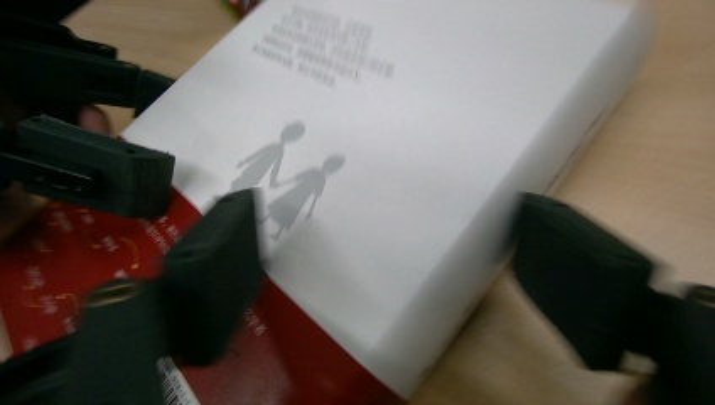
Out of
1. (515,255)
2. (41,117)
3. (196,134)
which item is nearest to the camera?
(515,255)

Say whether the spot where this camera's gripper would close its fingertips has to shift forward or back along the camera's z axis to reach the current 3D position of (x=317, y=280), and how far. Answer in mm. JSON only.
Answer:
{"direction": "back", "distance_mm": 23}

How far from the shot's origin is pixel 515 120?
0.110 metres

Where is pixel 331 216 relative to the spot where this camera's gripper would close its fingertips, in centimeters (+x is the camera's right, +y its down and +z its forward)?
(-1.5, -0.3, -1.6)

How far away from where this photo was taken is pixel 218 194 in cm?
11.2

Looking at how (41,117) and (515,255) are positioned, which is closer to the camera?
(515,255)

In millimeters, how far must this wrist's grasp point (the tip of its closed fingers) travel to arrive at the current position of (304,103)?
51

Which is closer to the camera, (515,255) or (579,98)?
(515,255)

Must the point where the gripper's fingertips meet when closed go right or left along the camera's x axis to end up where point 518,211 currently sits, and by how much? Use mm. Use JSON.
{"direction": "right", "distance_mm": 31}

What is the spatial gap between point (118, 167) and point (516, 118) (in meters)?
0.121

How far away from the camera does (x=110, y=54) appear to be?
0.174 metres

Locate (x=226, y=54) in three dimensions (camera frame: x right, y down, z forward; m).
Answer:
(-0.058, -0.066, 0.163)

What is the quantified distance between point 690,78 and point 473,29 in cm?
8.9

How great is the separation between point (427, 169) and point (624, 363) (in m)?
0.057

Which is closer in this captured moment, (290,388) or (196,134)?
(290,388)

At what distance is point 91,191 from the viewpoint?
11.3 cm

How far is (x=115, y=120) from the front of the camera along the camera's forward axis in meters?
0.247

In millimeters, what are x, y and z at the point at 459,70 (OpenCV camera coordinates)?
(36, -46, 127)

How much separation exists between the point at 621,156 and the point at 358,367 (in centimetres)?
12.0

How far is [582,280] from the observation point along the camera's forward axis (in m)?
0.069

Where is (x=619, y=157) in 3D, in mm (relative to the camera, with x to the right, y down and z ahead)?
(96, -16, 132)

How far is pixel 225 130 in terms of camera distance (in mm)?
135

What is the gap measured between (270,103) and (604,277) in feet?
0.379

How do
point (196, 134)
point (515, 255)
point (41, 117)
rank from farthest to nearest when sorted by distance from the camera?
point (196, 134) > point (41, 117) > point (515, 255)

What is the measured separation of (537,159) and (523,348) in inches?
2.24

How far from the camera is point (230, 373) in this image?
0.282ft

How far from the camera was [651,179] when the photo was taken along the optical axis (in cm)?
12.5
